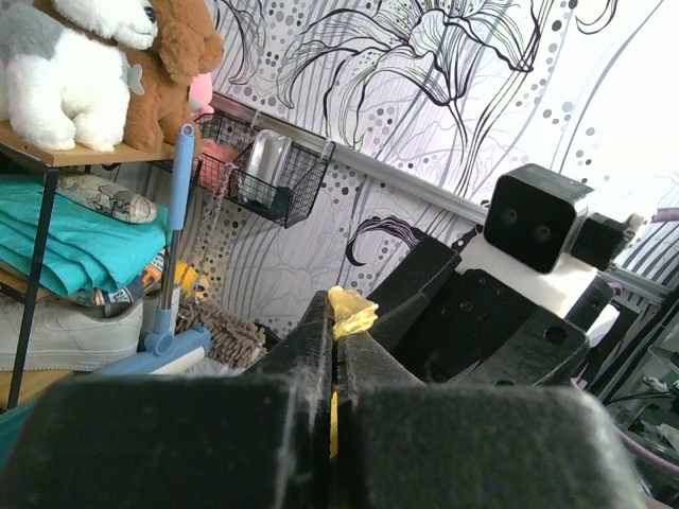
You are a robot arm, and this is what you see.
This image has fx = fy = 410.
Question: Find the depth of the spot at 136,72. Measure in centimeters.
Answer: 49.1 centimeters.

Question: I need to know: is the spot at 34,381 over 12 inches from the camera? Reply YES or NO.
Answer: YES.

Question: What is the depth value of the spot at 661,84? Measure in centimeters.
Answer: 65.7 centimeters.

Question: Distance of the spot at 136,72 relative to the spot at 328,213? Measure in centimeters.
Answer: 45.7 centimeters.

